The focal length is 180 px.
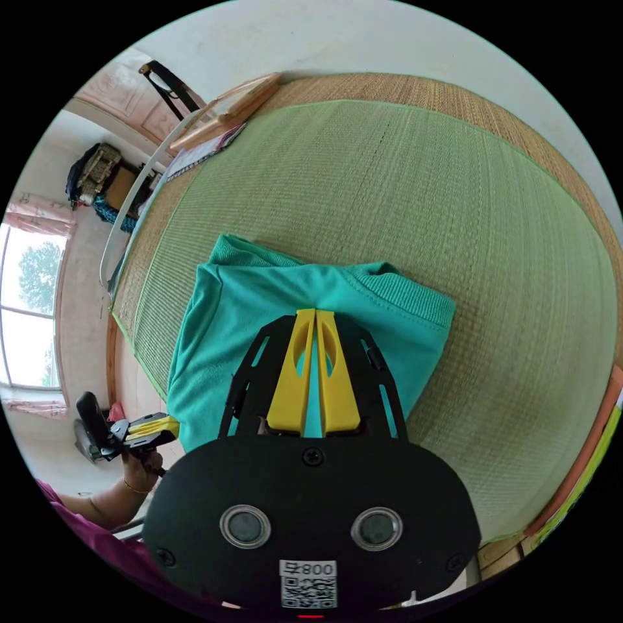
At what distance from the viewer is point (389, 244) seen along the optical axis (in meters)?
0.226

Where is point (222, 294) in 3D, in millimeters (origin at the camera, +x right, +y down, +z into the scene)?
(-138, -31, 253)

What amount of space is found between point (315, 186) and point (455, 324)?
0.304m

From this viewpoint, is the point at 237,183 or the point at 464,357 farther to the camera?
the point at 237,183

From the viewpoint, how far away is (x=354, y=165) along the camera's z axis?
0.824ft

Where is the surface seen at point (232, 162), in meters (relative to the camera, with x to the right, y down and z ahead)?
(-0.221, -0.415, 0.359)

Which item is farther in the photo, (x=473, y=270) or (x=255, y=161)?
(x=255, y=161)

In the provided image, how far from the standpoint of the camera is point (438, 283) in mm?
201

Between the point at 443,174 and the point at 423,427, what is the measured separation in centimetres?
38.4

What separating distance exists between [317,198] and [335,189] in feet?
0.112

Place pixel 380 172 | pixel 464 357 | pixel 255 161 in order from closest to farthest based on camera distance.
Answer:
pixel 464 357 → pixel 380 172 → pixel 255 161

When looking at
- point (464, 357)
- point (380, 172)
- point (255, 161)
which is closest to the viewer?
point (464, 357)

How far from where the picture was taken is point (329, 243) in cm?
25.3

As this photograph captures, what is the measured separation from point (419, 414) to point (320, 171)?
412mm

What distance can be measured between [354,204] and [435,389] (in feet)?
0.933

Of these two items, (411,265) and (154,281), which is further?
(154,281)

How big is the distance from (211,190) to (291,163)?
23.6 centimetres

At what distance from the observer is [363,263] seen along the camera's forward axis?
0.234m

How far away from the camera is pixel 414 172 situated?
8.52 inches

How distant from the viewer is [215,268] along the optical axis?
0.821 feet

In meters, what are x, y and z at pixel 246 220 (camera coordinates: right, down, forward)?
(-0.129, -0.182, 0.310)

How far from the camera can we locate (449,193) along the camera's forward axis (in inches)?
7.80

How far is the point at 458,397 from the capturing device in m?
0.172
